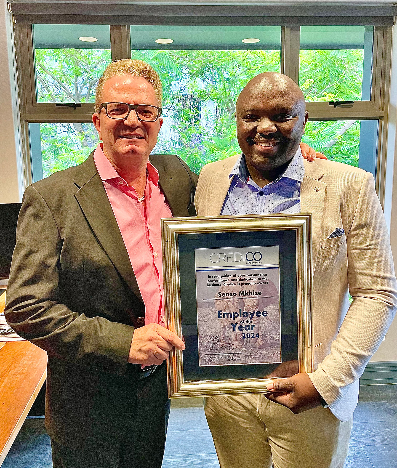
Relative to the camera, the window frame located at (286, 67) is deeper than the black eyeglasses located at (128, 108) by 3.9 feet.
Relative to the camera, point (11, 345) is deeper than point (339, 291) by 1.8 feet.
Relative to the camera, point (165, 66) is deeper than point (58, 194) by 4.0 feet.
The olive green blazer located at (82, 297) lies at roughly 4.8 feet from the camera.
